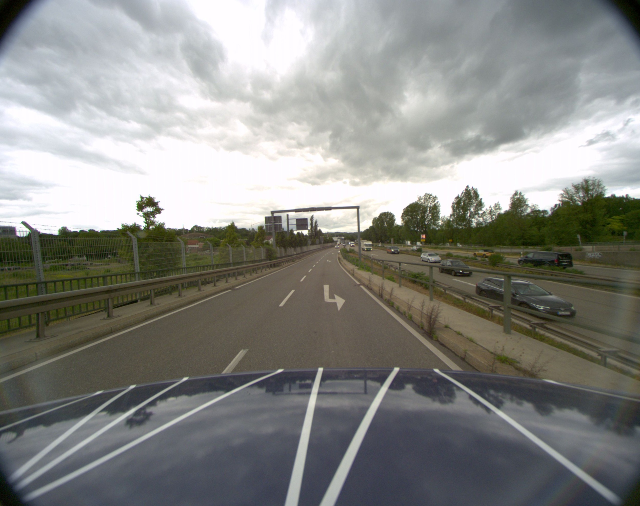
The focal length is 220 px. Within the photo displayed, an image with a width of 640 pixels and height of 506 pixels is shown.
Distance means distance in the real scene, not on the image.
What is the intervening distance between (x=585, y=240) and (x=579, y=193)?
8923mm

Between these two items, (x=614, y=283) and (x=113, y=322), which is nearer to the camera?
(x=113, y=322)

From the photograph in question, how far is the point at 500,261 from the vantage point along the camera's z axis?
83.0ft

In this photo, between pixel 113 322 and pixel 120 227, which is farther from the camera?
pixel 120 227

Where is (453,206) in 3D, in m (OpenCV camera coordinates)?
(46.55, -17.06, 78.96)

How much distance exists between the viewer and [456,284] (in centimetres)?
1842

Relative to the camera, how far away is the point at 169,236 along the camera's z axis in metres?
10.5

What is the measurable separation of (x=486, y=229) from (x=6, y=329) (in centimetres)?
8576

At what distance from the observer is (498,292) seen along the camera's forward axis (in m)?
12.2

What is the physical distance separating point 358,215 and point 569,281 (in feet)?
64.8

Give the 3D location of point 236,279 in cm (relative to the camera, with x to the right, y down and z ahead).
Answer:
(-544, 155, 1435)

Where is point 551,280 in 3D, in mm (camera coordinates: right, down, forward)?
(19211, 2053, 18765)

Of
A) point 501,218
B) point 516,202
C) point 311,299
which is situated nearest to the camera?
point 311,299

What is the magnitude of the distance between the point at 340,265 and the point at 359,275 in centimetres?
1166

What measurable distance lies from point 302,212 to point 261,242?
279 inches

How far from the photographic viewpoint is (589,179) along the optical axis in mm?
39984

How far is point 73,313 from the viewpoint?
15.2 feet

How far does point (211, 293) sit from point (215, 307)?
2.61 meters

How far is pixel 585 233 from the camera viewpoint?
41.1 metres

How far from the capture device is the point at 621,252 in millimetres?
25829

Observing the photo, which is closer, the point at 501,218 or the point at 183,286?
the point at 183,286

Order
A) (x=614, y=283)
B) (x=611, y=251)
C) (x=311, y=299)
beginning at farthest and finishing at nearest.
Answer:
(x=611, y=251), (x=614, y=283), (x=311, y=299)

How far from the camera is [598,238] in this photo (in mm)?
45592
